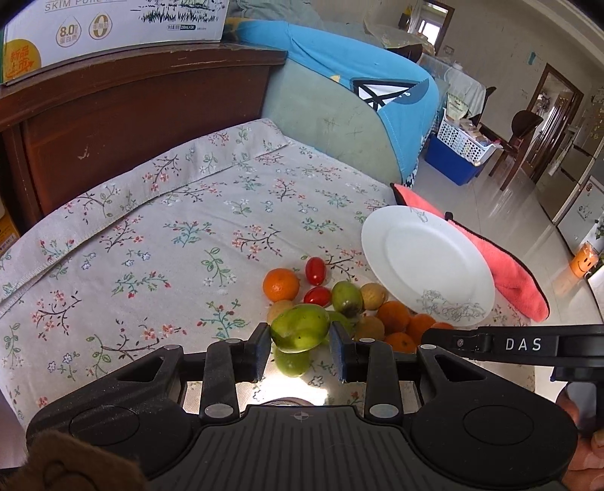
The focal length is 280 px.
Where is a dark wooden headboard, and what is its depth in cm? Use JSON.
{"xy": [80, 123], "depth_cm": 18.7}
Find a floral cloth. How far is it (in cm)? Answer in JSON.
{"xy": [164, 254], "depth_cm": 25.1}
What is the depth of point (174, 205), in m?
0.305
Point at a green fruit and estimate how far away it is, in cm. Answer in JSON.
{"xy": [302, 326], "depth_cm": 14.6}
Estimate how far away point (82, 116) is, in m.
0.185
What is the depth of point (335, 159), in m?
0.517
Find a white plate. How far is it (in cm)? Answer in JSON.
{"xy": [426, 263], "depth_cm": 34.1}
